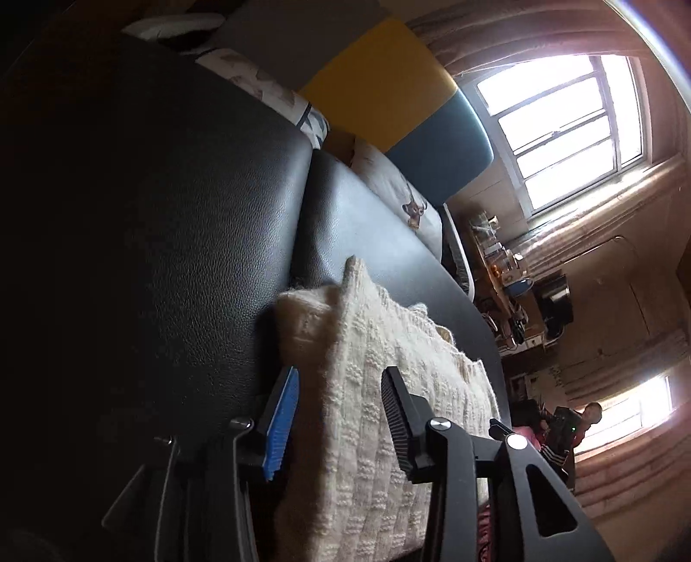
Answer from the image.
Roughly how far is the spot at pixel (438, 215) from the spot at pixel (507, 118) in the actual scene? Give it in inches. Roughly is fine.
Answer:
roughly 30 in
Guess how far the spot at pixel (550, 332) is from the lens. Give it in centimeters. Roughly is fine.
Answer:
Roughly 204 cm from the viewpoint.
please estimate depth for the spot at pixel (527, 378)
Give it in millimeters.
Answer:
The depth is 2301 mm.
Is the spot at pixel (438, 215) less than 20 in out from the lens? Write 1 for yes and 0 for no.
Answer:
0
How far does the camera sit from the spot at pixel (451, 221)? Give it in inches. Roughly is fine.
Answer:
The camera is 42 in from the spot at pixel (451, 221).
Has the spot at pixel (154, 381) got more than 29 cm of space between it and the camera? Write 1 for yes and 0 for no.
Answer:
0
